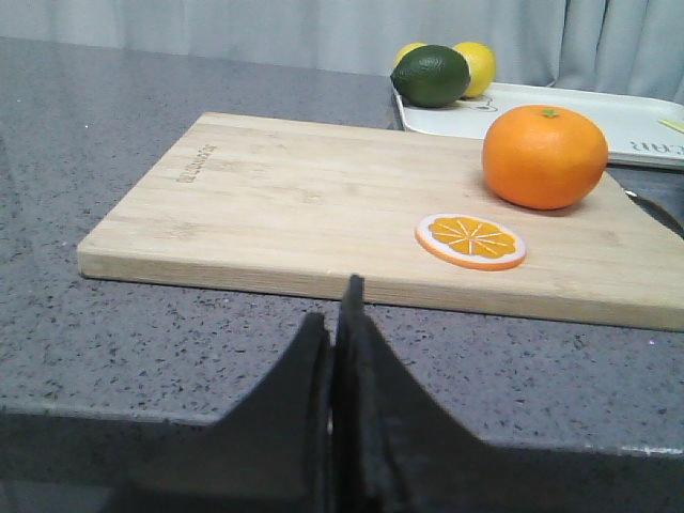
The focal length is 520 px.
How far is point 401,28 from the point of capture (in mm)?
736

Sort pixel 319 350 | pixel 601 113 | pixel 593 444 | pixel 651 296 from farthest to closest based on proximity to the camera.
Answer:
pixel 601 113, pixel 651 296, pixel 593 444, pixel 319 350

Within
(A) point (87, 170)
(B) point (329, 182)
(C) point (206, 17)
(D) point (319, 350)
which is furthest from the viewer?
(C) point (206, 17)

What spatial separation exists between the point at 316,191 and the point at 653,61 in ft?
2.138

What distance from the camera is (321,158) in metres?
0.385

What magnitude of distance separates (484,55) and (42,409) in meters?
0.596

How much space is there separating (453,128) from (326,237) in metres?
0.310

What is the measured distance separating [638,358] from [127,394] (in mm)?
217

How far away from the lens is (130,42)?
0.752m

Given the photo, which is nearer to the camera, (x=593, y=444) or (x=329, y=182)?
(x=593, y=444)

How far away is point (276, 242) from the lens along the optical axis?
271 millimetres

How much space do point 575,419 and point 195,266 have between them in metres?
0.175

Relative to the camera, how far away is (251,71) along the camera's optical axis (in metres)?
0.707

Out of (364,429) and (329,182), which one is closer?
(364,429)

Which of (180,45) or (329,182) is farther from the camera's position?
(180,45)

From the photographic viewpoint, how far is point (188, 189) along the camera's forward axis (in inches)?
12.43

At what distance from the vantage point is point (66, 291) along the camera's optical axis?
24.4 centimetres

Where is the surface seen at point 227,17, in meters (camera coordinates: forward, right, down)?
(0.732, -0.161, -0.298)

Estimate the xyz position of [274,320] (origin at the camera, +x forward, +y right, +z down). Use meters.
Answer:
(0.238, -0.031, 0.040)

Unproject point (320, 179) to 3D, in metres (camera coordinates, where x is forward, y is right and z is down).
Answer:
(0.350, -0.015, -0.036)

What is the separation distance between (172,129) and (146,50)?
1.196ft

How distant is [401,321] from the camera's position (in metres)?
0.246

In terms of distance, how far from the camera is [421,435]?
0.068 m
